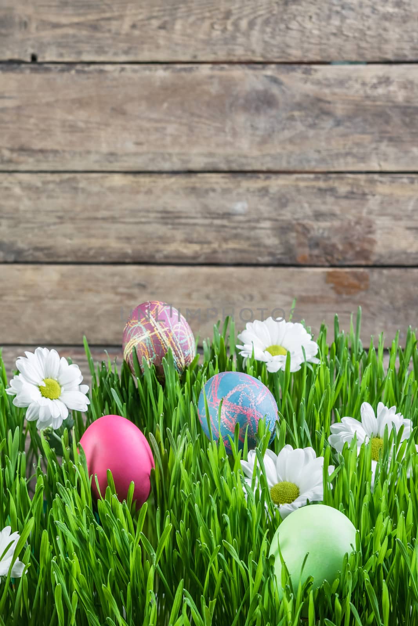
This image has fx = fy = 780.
From where the camera stands, is the green egg at (315, 542) or the blue patterned egg at (237, 407) closer? Reply in plain English.

When the green egg at (315, 542) and the blue patterned egg at (237, 407) are compared by distance to the camera, the closer is the green egg.

Is the gap between the camera and the pink egg at (118, 457) smaller than 200 millimeters? Return a boolean.

false

Need depth of the point at (55, 383) from the camera. Reply in plain English.

The point at (55, 383) is at a depth of 497 millimeters.

From where the camera sits, does the white daisy at (290, 476) lie nearer than the point at (102, 399)? Return a boolean.

true

